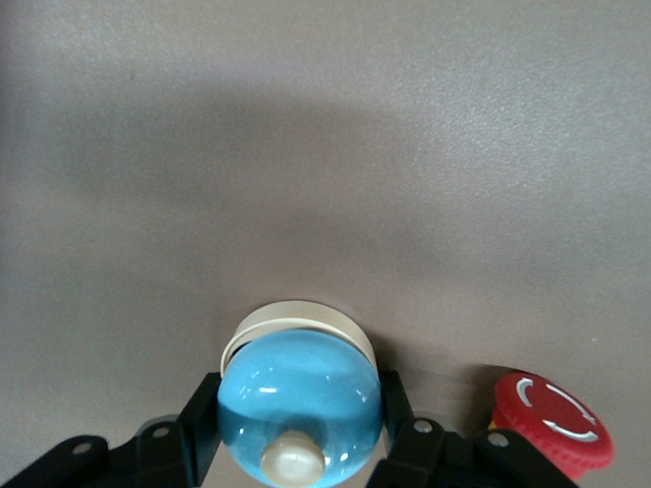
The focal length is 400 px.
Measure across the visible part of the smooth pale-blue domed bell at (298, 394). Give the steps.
True span ≈ 5.4 cm
Edge pixels: (218, 394), (379, 394)
Span in the image = 379 − 218 = 161 px
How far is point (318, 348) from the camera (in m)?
0.129
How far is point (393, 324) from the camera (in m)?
0.150
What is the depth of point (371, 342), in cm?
15.2
